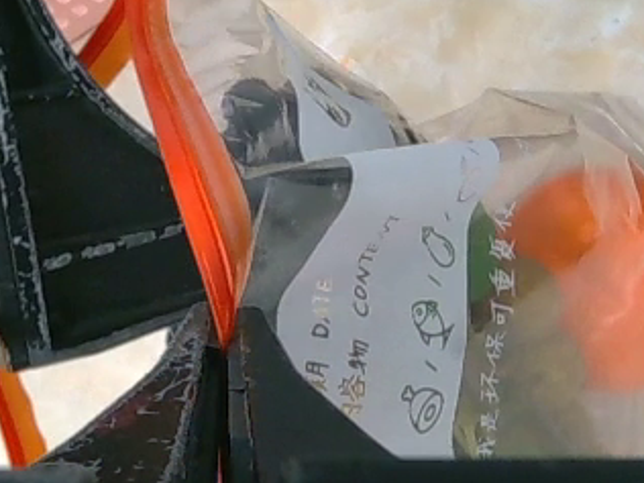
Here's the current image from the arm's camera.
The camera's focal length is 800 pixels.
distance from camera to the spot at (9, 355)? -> The depth is 17 cm.
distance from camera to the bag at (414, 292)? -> The depth is 17 cm.
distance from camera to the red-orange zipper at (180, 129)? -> The depth is 14 cm.
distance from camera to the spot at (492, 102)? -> The depth is 38 cm.
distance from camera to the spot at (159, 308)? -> The depth is 20 cm.
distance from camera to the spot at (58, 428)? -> The depth is 42 cm.
